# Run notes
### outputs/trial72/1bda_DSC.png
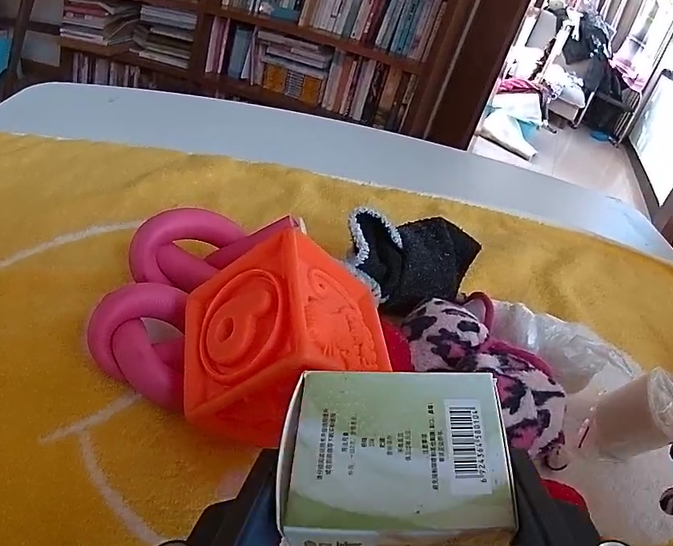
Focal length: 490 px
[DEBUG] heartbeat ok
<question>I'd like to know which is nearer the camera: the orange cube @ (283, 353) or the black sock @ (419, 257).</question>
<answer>The orange cube</answer>
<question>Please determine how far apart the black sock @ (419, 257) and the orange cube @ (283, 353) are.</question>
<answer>Approximately 11.4 centimeters</answer>
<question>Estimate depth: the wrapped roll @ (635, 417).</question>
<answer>Approximately 19.3 centimeters</answer>
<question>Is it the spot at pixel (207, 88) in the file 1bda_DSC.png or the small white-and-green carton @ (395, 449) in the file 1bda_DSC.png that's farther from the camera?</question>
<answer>The spot at pixel (207, 88) in the file 1bda_DSC.png</answer>
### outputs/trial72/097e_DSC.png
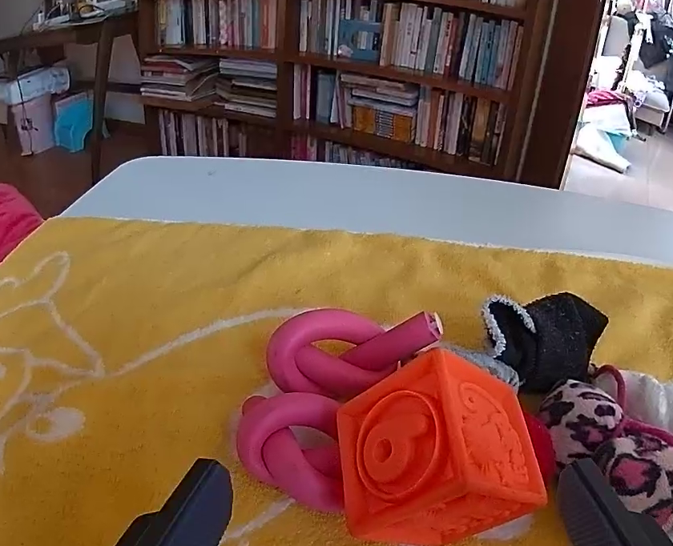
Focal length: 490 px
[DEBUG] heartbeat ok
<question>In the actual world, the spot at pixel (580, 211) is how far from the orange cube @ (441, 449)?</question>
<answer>Approximately 40.9 centimeters</answer>
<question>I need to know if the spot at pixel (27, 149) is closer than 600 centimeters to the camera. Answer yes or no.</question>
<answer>Yes</answer>
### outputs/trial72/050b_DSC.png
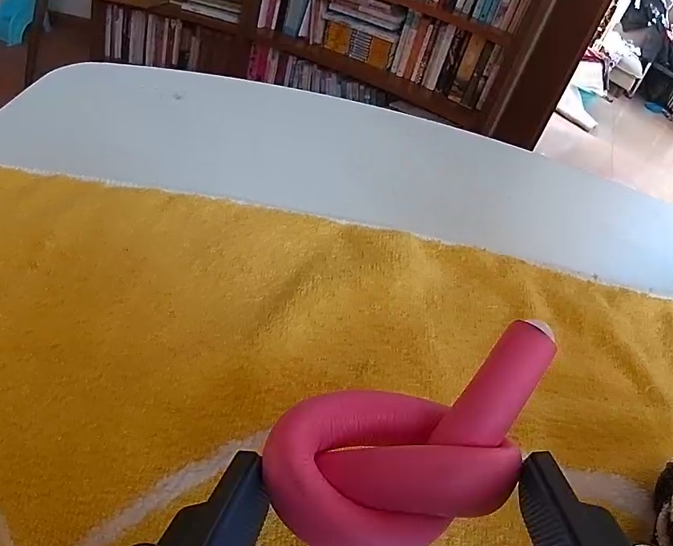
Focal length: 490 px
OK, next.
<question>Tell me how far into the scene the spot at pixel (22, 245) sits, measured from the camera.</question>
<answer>Approximately 18.5 centimeters</answer>
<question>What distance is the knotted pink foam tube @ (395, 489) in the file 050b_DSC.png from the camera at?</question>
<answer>Approximately 10.2 centimeters</answer>
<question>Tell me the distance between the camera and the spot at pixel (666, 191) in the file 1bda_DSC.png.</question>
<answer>Approximately 290.0 centimeters</answer>
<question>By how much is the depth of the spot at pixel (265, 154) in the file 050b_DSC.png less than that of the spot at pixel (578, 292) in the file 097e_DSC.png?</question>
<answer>5.2 centimeters</answer>
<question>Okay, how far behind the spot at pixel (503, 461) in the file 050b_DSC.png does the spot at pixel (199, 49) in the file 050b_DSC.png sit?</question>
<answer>Approximately 146.6 centimeters</answer>
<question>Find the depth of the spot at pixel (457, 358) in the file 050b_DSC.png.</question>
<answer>Approximately 19.0 centimeters</answer>
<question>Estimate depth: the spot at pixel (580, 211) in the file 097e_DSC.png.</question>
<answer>Approximately 46.6 centimeters</answer>
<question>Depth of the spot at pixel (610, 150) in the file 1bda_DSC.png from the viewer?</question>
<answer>Approximately 384.2 centimeters</answer>
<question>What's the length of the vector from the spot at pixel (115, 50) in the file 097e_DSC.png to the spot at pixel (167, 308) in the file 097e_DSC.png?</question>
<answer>Approximately 242.2 centimeters</answer>
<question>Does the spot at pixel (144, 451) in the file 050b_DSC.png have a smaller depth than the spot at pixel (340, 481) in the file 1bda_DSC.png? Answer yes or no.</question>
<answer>No</answer>
